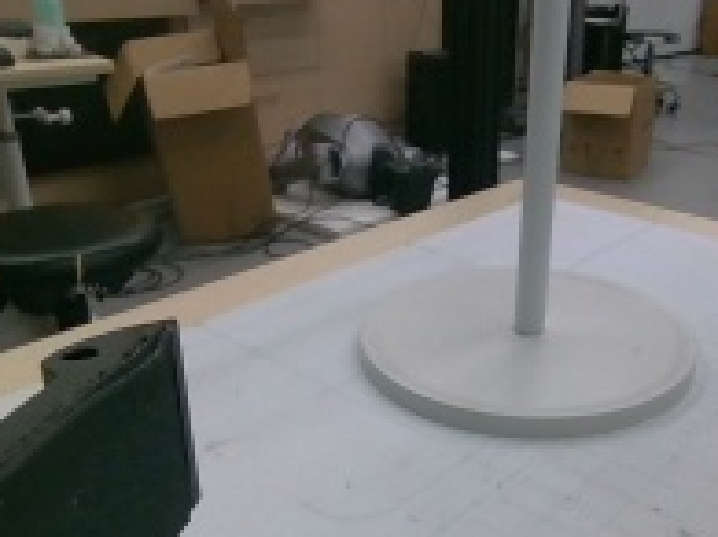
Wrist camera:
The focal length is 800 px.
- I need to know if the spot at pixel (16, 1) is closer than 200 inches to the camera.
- Yes.
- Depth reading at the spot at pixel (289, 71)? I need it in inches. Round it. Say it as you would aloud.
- One hundred twenty-seven inches.
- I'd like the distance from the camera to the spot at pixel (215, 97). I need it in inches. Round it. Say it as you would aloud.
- Ninety-one inches.
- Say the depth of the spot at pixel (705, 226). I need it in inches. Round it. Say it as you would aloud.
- Twenty-nine inches.
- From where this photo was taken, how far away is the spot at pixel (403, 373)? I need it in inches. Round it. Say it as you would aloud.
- Eighteen inches.
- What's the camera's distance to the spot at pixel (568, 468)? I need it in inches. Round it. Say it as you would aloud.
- Fifteen inches.
